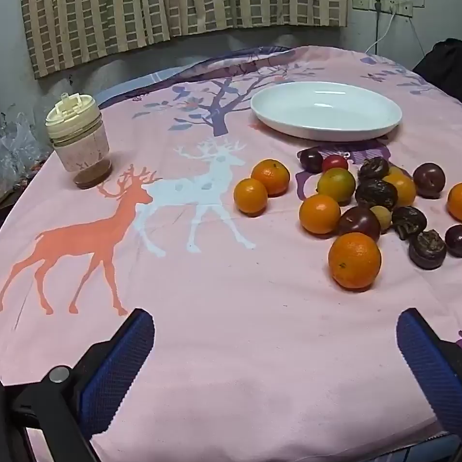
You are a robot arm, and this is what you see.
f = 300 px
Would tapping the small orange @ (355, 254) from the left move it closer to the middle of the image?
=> no
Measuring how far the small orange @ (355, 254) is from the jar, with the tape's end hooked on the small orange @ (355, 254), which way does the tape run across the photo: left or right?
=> left
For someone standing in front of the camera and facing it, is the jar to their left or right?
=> right
